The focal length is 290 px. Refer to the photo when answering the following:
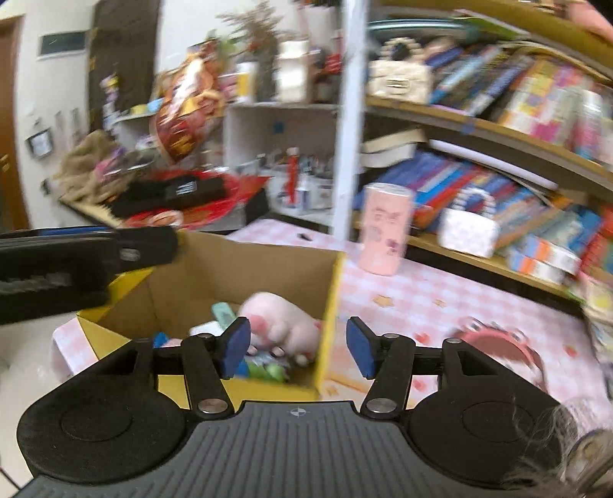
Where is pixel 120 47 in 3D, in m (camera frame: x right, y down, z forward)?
(-1.184, -1.390, 1.253)

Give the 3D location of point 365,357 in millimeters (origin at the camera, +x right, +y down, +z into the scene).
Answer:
(25, 37, 97)

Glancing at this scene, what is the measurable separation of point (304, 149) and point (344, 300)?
0.653 meters

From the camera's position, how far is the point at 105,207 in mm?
770

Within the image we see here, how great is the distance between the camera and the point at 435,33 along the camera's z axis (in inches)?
16.13

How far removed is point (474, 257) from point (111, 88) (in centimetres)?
216.9

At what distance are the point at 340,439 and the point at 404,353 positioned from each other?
0.042 meters

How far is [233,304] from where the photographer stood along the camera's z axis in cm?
43.0

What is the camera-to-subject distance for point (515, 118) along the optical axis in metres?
0.426

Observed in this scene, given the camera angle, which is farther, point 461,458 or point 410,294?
point 410,294

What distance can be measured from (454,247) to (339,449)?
0.607 m

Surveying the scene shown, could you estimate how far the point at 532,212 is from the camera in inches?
18.84

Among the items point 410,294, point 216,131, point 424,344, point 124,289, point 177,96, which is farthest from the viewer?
point 216,131

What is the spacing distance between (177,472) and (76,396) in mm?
35

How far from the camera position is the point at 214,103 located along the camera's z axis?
73.5 cm

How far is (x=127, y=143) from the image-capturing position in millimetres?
1141

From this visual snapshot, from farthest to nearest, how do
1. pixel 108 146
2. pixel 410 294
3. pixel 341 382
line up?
1. pixel 108 146
2. pixel 410 294
3. pixel 341 382

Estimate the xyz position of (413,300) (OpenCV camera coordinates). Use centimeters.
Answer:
(20.4, 7.9, 47.1)

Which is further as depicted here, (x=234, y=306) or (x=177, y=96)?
(x=177, y=96)

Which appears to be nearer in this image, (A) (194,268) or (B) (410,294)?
(A) (194,268)

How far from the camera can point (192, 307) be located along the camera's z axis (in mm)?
421

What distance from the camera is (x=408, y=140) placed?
56.1 centimetres
